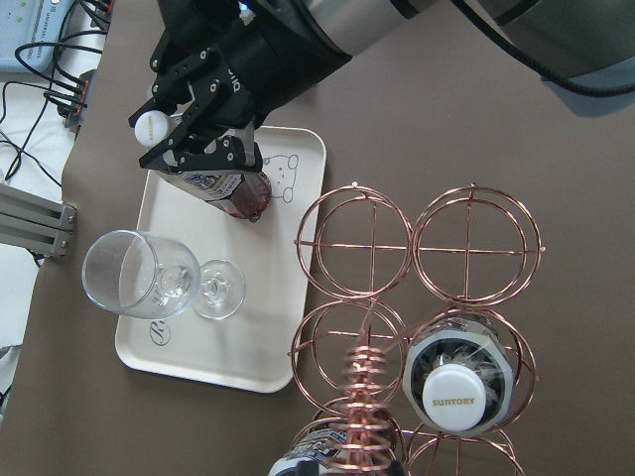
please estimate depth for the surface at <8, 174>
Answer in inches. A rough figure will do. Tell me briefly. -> The range from the camera to the surface at <8, 174> is 29 in.
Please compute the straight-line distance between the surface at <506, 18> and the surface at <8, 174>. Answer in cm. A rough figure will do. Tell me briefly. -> A string stretched from the surface at <506, 18> to the surface at <8, 174> would measure 79 cm.
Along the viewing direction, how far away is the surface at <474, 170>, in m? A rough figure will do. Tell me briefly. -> The distance between the lens and the surface at <474, 170> is 0.52 m.
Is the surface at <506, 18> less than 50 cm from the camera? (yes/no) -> Yes
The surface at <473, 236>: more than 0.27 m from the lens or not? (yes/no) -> Yes
